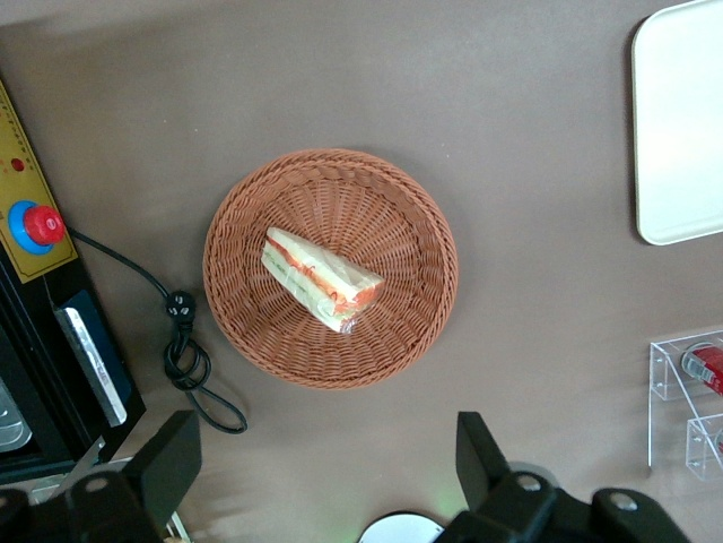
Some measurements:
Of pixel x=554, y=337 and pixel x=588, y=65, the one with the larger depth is pixel x=554, y=337.
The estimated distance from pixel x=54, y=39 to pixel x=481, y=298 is 57.4 cm.
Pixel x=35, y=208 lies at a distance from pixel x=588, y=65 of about 62.3 cm.
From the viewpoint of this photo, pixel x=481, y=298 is 57.9 cm away.
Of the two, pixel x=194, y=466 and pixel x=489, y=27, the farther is pixel x=489, y=27.
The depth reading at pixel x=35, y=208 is 46.5 cm.
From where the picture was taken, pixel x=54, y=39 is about 46.9 cm away.
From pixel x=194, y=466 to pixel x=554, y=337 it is 55.7 cm.
